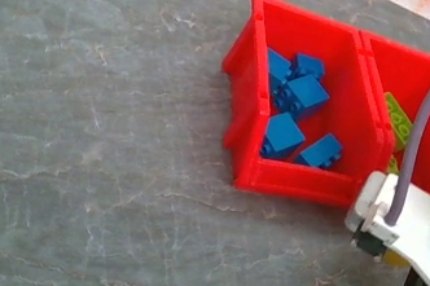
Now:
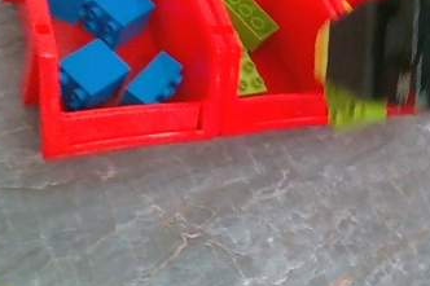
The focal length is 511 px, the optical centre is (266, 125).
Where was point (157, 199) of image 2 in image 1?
[302, 245]
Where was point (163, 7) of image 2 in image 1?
[336, 100]
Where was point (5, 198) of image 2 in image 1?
[199, 209]
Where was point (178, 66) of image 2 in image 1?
[339, 147]
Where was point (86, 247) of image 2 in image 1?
[245, 263]
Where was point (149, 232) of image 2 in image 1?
[292, 268]
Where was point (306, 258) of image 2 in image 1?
out of view
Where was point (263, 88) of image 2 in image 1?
hidden
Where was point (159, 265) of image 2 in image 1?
out of view
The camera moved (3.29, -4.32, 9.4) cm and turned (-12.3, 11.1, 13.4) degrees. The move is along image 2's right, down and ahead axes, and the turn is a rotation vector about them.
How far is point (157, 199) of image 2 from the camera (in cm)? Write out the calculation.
In image 1: (302, 245)
Lens distortion: small
Corrected for the turn = (302, 245) rotated by (12.3, -11.1, -13.4) degrees = (217, 134)
Parallax in y = 134 - 199 = -65 px
Pixels from centre = 134 - 125 = 9 px
Depth = (focal length * move down - pixels from centre * move ahead) / parallax = (511 * (-4.32) - 9 * 9.4) / (-65) = (-2207.52 - 84.6) / (-65) = -2292.12 / (-65) = 35.3 cm
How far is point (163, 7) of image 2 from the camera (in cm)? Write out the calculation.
In image 1: (336, 100)
Lens distortion: small
Corrected for the turn = (336, 100) rotated by (12.3, -11.1, -13.4) degrees = (217, -16)
Parallax in x = 217 - 163 = 54 px
Pixels from centre = 217 - 266 = -49 px
Depth = (focal length * move right - pixels from centre * move ahead) / parallax = (511 * 3.29 - (-49) * 9.4) / 54 = (1681.19 - (-460.6)) / 54 = 2141.79 / 54 = 39.7 cm
